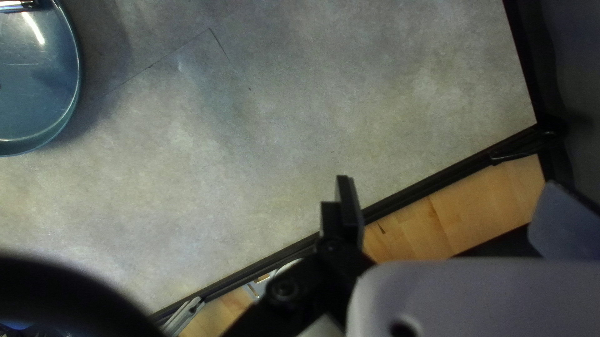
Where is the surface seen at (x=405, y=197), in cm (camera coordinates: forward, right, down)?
(45.5, 15.0, 4.5)

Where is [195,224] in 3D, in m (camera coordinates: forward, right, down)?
(0.467, -0.142, 0.084)

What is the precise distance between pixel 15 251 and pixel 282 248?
1.252 feet

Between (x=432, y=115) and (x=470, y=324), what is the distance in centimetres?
39.5

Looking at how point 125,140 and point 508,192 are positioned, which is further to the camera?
point 508,192

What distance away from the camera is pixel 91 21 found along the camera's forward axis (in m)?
0.365

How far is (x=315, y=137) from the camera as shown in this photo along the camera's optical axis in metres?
0.425

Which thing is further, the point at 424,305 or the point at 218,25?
the point at 218,25

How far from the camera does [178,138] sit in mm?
418

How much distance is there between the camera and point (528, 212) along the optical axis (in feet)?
1.588

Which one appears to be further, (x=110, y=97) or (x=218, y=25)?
(x=110, y=97)

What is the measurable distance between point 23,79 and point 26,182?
136 millimetres

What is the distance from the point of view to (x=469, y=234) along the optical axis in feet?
1.633

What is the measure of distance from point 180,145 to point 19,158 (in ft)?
0.673

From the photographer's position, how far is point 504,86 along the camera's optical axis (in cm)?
41.0

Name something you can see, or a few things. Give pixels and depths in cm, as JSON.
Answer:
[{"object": "wooden strip", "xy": [450, 215], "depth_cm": 48.4}, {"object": "black rail", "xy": [431, 183], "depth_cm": 44.9}, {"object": "tray", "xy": [37, 81], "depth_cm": 38.5}]

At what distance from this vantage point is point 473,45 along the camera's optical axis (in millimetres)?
390

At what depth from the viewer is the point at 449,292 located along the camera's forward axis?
0.069 meters
